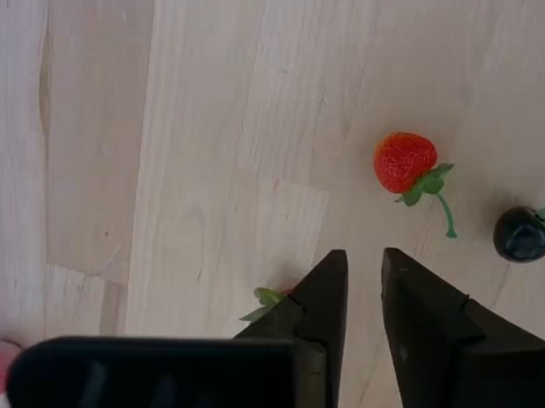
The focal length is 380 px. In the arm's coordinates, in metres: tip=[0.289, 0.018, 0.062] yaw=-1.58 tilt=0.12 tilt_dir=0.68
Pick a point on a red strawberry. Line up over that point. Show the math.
Red strawberry: pixel (404, 162)
Spot straight below the gripper: (355, 206)
Gap right in the image: about 0.020 m
Gap up in the image: about 0.023 m
Image right, in the arm's axes = (cos(yaw), sin(yaw)) = (cos(-1.58), sin(-1.58)) = (-0.009, -1.000)
Image up, in the arm's axes = (-sin(yaw), cos(yaw)) = (1.000, -0.009)
Move = gap right * image right + gap up * image up = 0.020 * (-0.009, -1.000) + 0.023 * (1.000, -0.009) = (0.023, -0.020) m
Target = tip + move = (0.289, 0.018) + (0.023, -0.020) = (0.312, -0.002) m
Distance to move = sqrt(0.023^2 + (-0.020)^2) = 0.030 m
Lined up before moving (within 0.02 m)? 0.030 >= 0.02, so no
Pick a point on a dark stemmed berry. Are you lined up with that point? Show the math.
Dark stemmed berry: pixel (524, 233)
Spot straight below the gripper: (355, 206)
Gap right in the image: about 0.070 m
Gap up in the image: about -0.005 m
Image right, in the arm's axes = (cos(yaw), sin(yaw)) = (cos(-1.58), sin(-1.58)) = (-0.009, -1.000)
Image up, in the arm's axes = (-sin(yaw), cos(yaw)) = (1.000, -0.009)
Move = gap right * image right + gap up * image up = 0.070 * (-0.009, -1.000) + (-0.005) * (1.000, -0.009) = (-0.006, -0.070) m
Target = tip + move = (0.289, 0.018) + (-0.006, -0.070) = (0.283, -0.052) m
Distance to move = sqrt((-0.006)^2 + (-0.070)^2) = 0.070 m
Lined up (within 0.02 m)? 0.070 >= 0.02, so no
